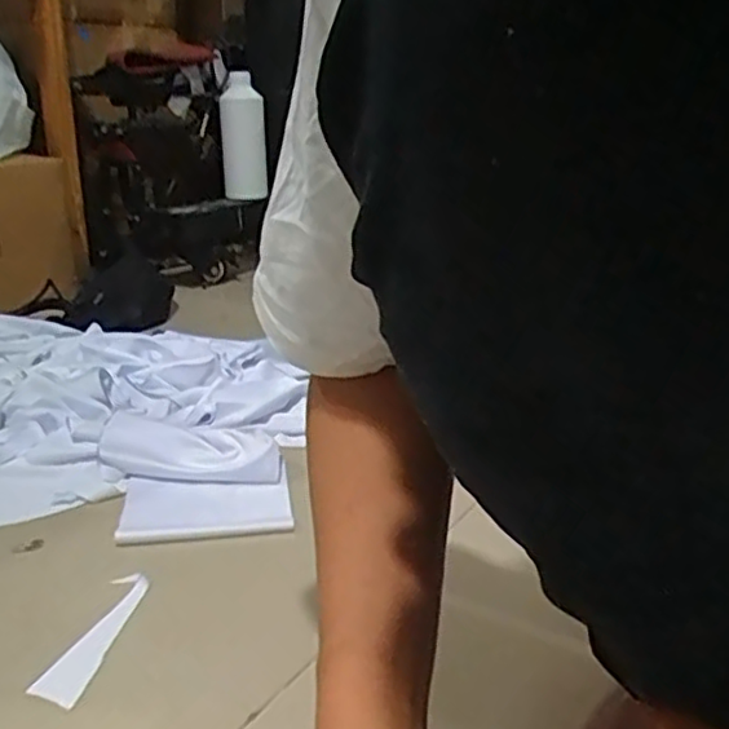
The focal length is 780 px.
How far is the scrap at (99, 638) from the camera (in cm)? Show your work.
Edge pixels: (145, 577), (47, 701)
True size: about 11.2 cm
Size in the image = sqrt((145 - 47)^2 + (701 - 577)^2) = 158 px
Depth = focal length * true size / size in the image = 780 * 11.2 / 158 = 55.3 cm
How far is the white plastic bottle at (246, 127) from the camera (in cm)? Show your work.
Edge pixels: (239, 70), (245, 200)
True size: about 25.7 cm
Size in the image = sqrt((245 - 239)^2 + (200 - 70)^2) = 130 px
Depth = focal length * true size / size in the image = 780 * 25.7 / 130 = 154.2 cm
